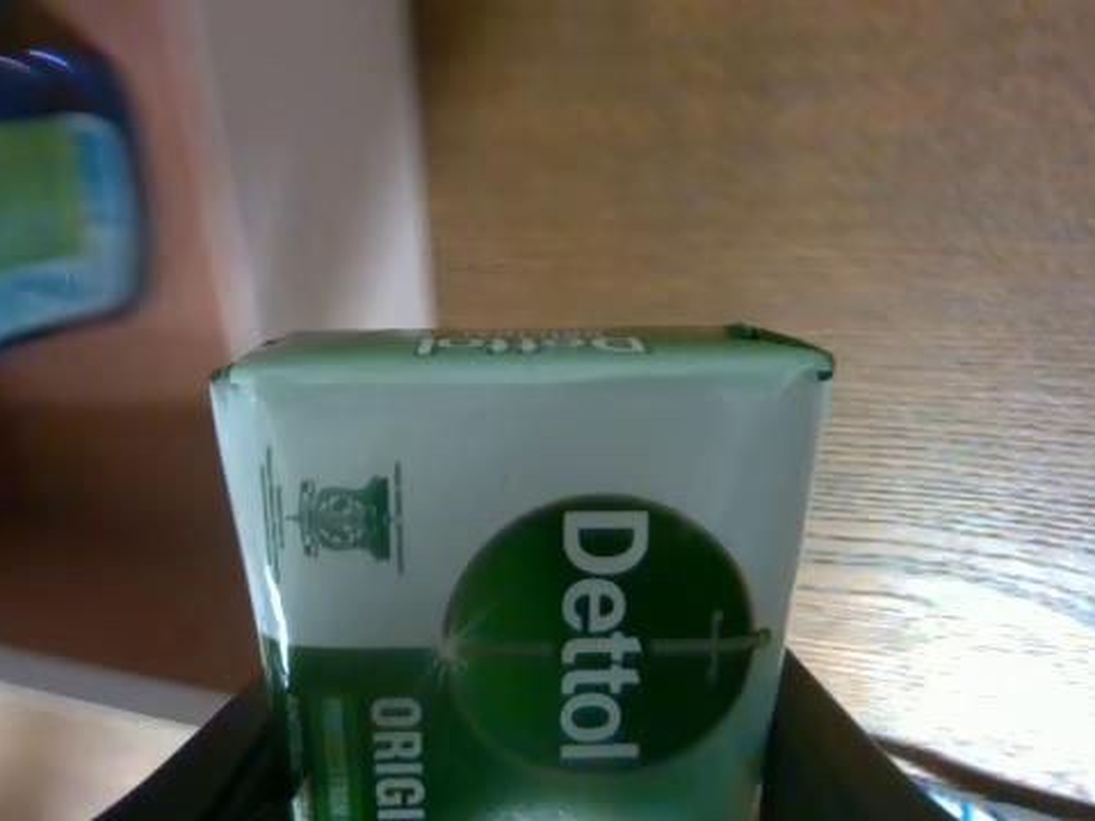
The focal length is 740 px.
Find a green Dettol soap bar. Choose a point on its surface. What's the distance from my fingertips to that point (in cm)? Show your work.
Where the fingertips would meet: at (495, 679), depth ≈ 9.5 cm
Green Dettol soap bar: at (521, 491), depth ≈ 6.4 cm
Forward = object depth − fingertip depth = 6.4 − 9.5 = -3.1 cm
Right of the fingertips ≈ 0.2 cm
Down from the fingertips ≈ -2.8 cm
Straight-line distance = √(forward² + right² + down²) = √((-3.1)² + 0.2² + (-2.8)²) = 4.2 cm
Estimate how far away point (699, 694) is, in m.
0.07
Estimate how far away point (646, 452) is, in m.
0.06
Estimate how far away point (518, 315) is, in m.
0.22
